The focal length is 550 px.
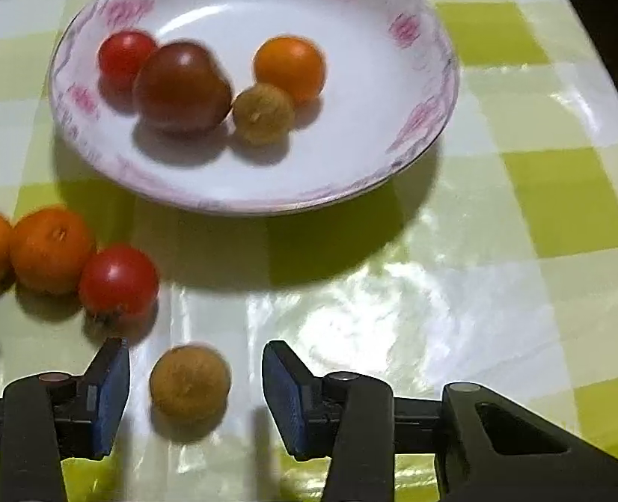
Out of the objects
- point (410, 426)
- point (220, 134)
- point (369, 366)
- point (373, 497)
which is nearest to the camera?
point (373, 497)

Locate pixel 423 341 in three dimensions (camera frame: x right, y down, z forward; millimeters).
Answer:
(42, 32, 195)

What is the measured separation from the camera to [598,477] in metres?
0.062

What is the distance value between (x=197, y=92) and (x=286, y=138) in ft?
0.145

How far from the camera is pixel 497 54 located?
271mm

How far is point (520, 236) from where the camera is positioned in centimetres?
21.8

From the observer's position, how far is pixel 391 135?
0.732 feet

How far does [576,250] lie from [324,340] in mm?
114

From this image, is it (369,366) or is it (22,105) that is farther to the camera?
(22,105)

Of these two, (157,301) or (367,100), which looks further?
(367,100)

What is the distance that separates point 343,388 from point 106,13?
0.224 m

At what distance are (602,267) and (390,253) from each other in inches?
3.70

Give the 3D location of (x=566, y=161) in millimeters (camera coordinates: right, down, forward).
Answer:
(122, -39, 239)

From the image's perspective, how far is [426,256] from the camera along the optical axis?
21.3 cm

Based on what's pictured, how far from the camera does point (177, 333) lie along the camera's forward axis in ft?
0.629

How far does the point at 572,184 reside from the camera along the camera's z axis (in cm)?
23.2

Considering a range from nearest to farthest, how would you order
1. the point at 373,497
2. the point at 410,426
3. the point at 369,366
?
the point at 373,497 < the point at 410,426 < the point at 369,366

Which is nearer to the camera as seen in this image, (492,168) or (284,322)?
(284,322)

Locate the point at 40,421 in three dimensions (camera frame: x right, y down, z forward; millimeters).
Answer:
(-40, 27, 76)

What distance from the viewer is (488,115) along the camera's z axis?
0.823 ft

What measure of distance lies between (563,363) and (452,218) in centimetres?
7.4

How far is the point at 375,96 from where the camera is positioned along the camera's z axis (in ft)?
0.791

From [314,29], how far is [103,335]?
17.9cm
